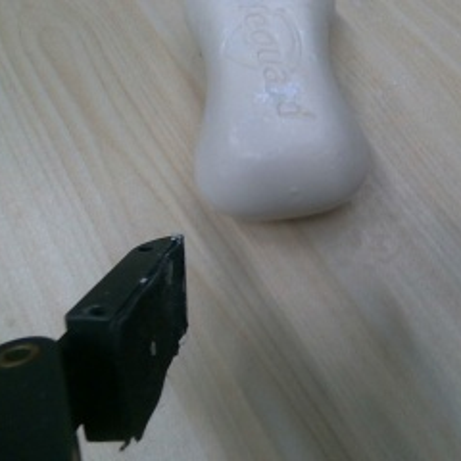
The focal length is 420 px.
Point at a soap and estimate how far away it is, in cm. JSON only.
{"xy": [281, 148], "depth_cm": 11.2}
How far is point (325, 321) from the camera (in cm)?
12.7
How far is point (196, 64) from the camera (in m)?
0.154
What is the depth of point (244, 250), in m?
0.133
